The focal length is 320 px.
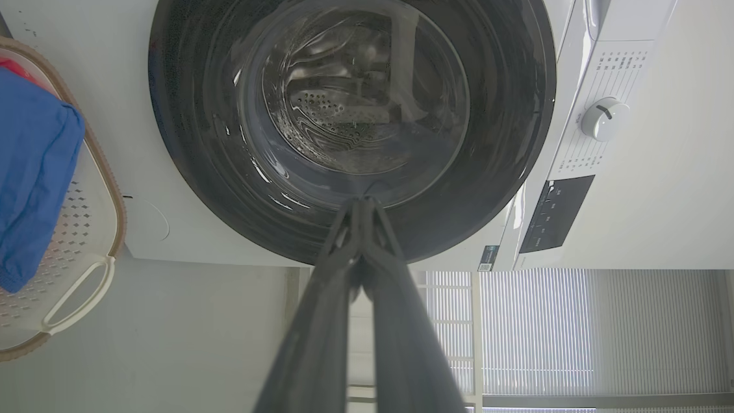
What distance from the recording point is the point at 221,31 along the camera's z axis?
1.140 ft

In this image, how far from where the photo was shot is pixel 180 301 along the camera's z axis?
86.1 centimetres

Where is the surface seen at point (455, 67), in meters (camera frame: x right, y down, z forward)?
(0.111, -0.176, 0.394)

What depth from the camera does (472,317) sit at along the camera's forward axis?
5.597 feet

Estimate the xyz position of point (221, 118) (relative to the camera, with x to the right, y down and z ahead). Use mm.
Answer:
(-193, -116, 411)

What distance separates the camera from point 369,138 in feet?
1.623

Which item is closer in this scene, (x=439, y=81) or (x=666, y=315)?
(x=439, y=81)

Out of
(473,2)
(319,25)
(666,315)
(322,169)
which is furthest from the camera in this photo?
(666,315)

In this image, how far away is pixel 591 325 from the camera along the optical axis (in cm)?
160.7

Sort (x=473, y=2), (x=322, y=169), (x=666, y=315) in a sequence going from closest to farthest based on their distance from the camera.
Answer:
(x=473, y=2) → (x=322, y=169) → (x=666, y=315)

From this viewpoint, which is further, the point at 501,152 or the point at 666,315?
the point at 666,315

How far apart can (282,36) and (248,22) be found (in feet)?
0.170

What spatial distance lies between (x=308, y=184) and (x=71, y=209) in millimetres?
344

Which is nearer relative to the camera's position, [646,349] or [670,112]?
[670,112]

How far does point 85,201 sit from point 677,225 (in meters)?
1.005

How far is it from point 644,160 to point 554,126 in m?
0.190

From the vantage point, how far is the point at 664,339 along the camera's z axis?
1.534m

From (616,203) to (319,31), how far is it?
1.840 feet

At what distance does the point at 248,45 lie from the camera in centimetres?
38.0

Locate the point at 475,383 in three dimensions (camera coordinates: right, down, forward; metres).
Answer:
(0.540, 0.890, 1.635)

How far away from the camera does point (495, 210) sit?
0.457 meters

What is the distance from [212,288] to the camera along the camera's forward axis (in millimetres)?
1015

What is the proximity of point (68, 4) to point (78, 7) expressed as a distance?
0.52 inches
